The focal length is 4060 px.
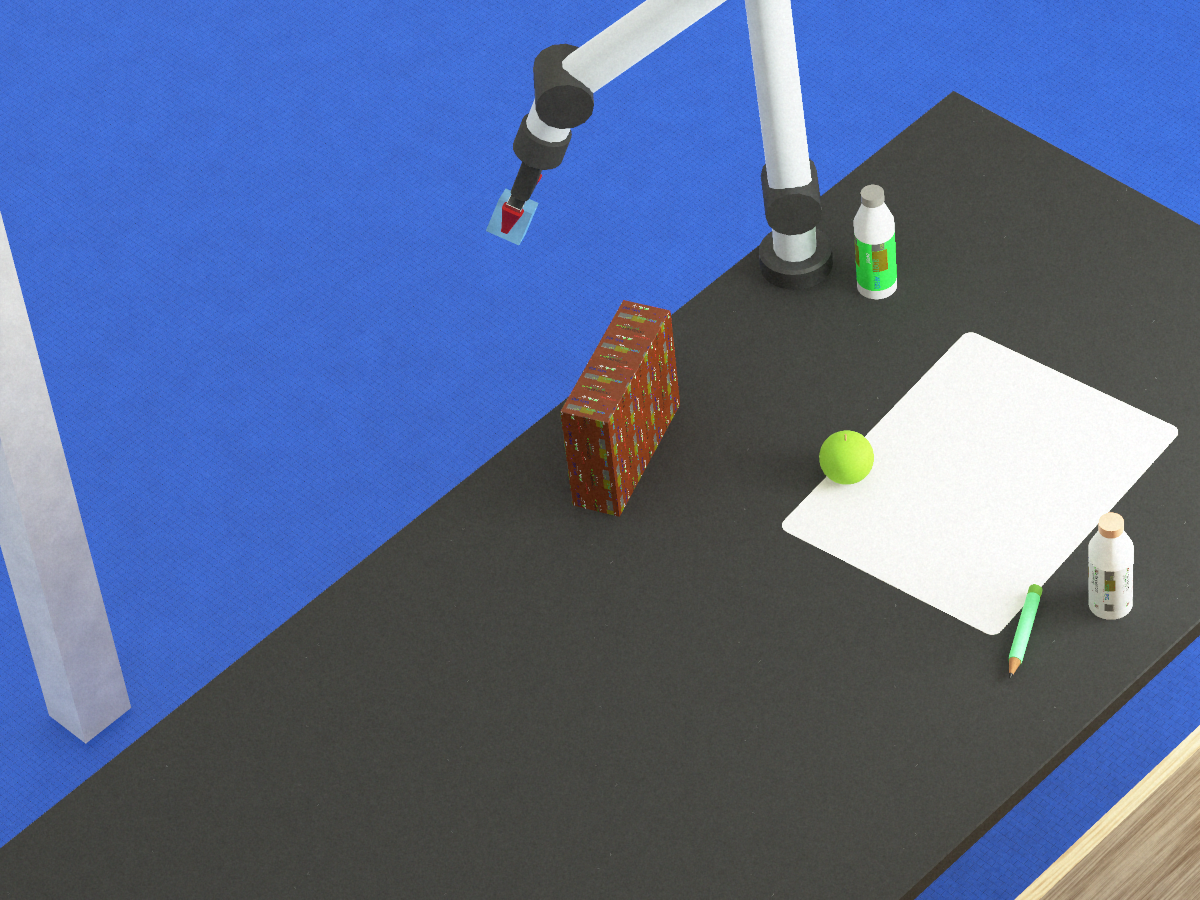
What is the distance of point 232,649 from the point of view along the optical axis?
243.95 inches

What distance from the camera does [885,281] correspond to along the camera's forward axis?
207.48 inches

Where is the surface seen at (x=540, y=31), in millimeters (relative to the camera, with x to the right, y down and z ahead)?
(-105, -736, 7134)

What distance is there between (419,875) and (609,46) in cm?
107.1

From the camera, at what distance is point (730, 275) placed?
534.5 cm

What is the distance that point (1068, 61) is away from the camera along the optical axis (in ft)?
22.83

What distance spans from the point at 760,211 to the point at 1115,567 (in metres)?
2.06

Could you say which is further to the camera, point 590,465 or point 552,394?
point 552,394

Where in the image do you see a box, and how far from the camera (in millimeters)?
(620,408), 4972 millimeters

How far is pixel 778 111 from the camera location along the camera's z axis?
5.11 meters

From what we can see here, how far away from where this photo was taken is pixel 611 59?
16.535ft

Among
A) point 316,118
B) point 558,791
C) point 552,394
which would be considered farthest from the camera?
point 316,118

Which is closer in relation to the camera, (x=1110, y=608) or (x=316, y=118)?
(x=1110, y=608)

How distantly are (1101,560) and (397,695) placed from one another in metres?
0.86

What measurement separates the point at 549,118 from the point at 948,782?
3.271 ft

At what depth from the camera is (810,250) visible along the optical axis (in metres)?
5.30

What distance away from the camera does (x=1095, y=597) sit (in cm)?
486.2

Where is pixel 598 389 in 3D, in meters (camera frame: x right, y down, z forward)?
(-0.002, -0.074, 4.981)
